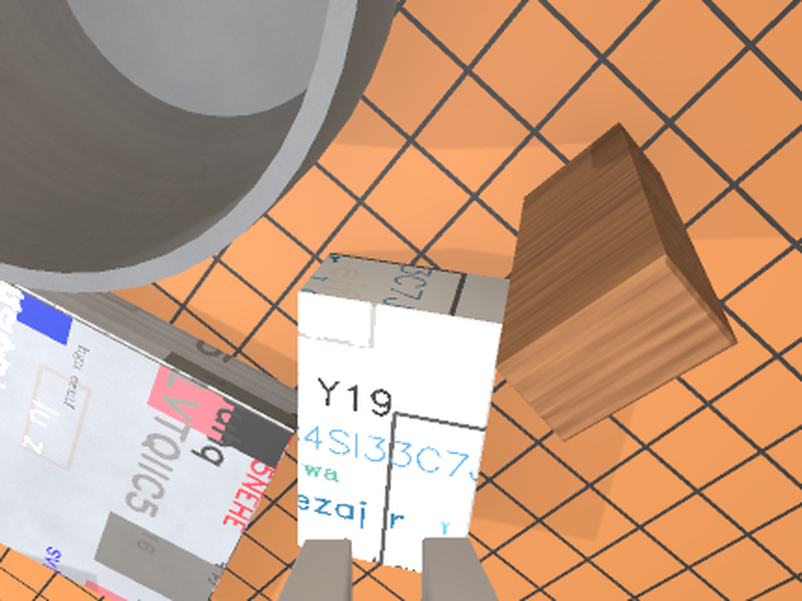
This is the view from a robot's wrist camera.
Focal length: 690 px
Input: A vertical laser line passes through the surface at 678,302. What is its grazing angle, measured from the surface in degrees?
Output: 90
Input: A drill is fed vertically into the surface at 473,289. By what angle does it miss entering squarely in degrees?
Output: 90
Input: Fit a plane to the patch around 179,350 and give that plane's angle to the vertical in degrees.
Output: 0
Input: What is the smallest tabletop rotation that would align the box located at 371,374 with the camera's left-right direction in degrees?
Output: 85
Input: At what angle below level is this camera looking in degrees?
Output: 63
